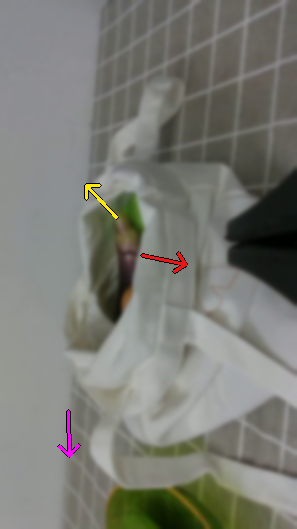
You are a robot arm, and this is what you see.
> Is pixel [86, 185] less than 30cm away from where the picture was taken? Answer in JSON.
{"estimate": false}
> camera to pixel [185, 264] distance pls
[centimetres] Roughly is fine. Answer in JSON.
{"estimate_cm": 26}
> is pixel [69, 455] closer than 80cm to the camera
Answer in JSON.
{"estimate": true}
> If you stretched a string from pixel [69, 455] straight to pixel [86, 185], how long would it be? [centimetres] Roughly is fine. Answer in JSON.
{"estimate_cm": 39}
